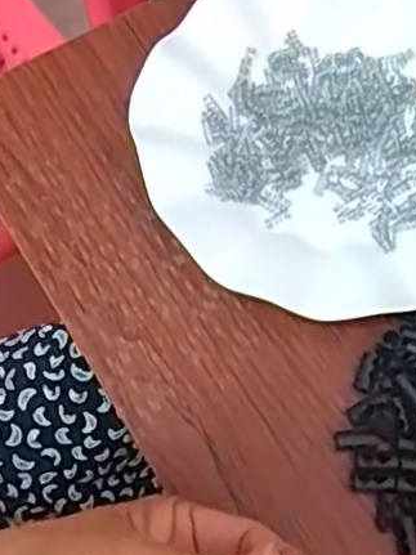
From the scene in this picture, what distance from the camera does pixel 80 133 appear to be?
38.7 cm

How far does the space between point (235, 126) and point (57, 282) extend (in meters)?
0.117

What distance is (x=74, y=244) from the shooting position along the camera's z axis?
0.369m

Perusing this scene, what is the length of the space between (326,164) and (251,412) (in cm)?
13.0

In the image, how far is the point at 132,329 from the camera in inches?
13.98

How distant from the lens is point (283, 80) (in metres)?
0.393

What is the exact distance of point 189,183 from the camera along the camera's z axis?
360mm

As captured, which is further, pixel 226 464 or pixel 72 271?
pixel 72 271

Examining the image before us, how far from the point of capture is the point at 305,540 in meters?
0.318

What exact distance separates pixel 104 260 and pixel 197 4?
13.6 centimetres

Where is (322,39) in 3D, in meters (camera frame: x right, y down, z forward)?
(0.059, -0.121, 0.397)

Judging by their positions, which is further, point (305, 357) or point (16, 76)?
point (16, 76)

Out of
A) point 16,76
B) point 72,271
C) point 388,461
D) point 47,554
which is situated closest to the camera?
point 47,554

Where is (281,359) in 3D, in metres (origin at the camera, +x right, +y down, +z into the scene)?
(0.035, 0.039, 0.349)

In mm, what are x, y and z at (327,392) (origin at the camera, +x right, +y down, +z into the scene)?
(56, 53, 343)

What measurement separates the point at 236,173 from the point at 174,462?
143 mm

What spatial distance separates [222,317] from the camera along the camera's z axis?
35.5 cm

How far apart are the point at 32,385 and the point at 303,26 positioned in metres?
0.245

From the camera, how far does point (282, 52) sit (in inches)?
15.52

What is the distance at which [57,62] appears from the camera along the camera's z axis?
40.3 centimetres

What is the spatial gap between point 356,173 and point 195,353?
0.396 ft

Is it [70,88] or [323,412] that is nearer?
[323,412]

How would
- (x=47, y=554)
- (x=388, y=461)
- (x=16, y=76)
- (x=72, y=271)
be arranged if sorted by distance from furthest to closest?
(x=16, y=76) > (x=72, y=271) > (x=388, y=461) > (x=47, y=554)
